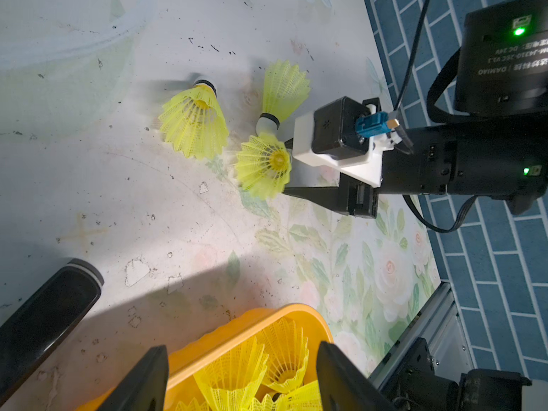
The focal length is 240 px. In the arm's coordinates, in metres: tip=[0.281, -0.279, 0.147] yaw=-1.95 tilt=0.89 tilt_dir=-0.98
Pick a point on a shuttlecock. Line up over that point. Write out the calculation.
Shuttlecock: pixel (194, 129)
Going straight down, the gripper lands at: (151, 306)
Gap right in the picture ≈ 0.022 m
Gap up in the picture ≈ 0.154 m
Picture right, in the arm's axes = (cos(yaw), sin(yaw)) = (cos(-1.95), sin(-1.95)) = (-0.370, -0.929)
Picture up, in the arm's axes = (-sin(yaw), cos(yaw)) = (0.929, -0.370)
Move = gap right × picture right + gap up × picture up = 0.022 × (-0.370, -0.929) + 0.154 × (0.929, -0.370) = (0.135, -0.077) m
New position = tip + move = (0.281, -0.279) + (0.135, -0.077) = (0.416, -0.356) m
Distance to move = √(0.135² + (-0.077)²) = 0.155 m
Already lined up (within 0.02 m)? 0.155 ≥ 0.02, so no
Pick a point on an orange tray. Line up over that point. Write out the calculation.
Orange tray: pixel (317, 327)
Going straight down, the gripper lands at: (151, 306)
Gap right in the picture ≈ 0.135 m
Gap up in the picture ≈ -0.022 m
Picture right, in the arm's axes = (cos(yaw), sin(yaw)) = (cos(-1.95), sin(-1.95)) = (-0.370, -0.929)
Picture up, in the arm's axes = (-sin(yaw), cos(yaw)) = (0.929, -0.370)
Move = gap right × picture right + gap up × picture up = 0.135 × (-0.370, -0.929) + (-0.022) × (0.929, -0.370) = (-0.070, -0.117) m
New position = tip + move = (0.281, -0.279) + (-0.070, -0.117) = (0.211, -0.396) m
Distance to move = √((-0.070)² + (-0.117)²) = 0.136 m
Already lined up (within 0.02 m)? 0.136 ≥ 0.02, so no
